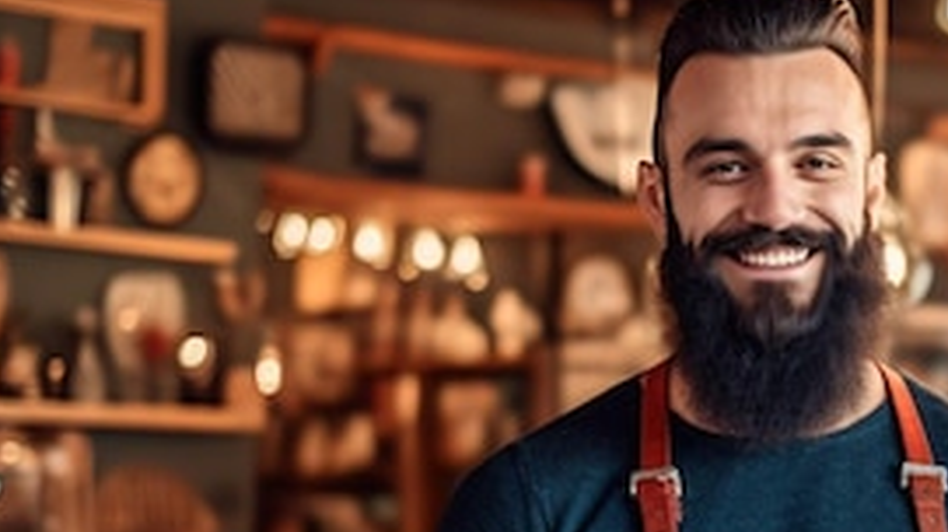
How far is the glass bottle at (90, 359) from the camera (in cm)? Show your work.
Endpoints: (88, 306), (88, 402)
Physical size: about 26.9 cm
Size in the image = 402 - 306 = 96 px
Focal length: about 1870 px
Distance = focal length * physical size / size in the image = 1870 * 26.9 / 96 = 524.0 cm
